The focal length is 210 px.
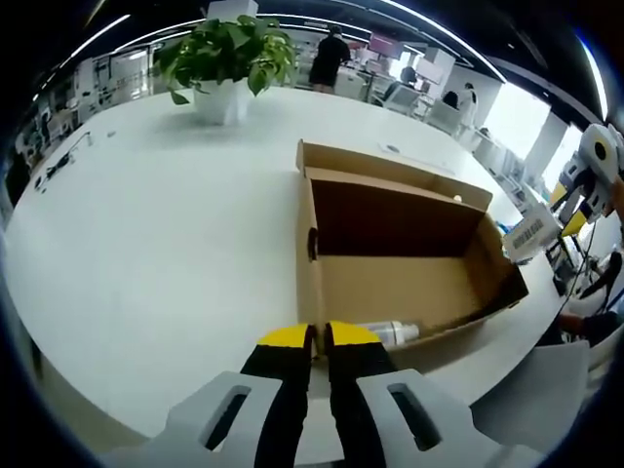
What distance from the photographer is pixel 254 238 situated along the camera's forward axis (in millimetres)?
242

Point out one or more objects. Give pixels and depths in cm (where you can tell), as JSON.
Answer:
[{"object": "table", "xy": [146, 244], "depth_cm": 19.6}, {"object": "potted plant", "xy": [229, 63]}, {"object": "labelled pack", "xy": [528, 234]}]

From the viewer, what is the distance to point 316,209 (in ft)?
0.701

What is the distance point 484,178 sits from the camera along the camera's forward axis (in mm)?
662

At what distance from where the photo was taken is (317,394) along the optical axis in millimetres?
144

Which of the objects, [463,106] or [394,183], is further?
[463,106]

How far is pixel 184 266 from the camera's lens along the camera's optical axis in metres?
0.195

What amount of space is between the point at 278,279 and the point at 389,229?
0.479 feet

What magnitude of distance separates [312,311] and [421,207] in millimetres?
189

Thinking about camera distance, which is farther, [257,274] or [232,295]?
[257,274]

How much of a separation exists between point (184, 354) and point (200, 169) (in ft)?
0.965

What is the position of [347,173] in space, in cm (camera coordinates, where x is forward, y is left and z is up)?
(34.5, -4.9, 10.3)

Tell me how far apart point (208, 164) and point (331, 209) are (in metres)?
0.258

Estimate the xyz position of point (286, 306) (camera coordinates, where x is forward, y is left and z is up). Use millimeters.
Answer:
(197, 34, -75)

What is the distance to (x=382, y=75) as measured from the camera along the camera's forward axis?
2.434 meters

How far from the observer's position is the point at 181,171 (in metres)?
0.296

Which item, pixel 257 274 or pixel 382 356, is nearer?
pixel 382 356

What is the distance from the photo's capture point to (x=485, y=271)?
0.244m
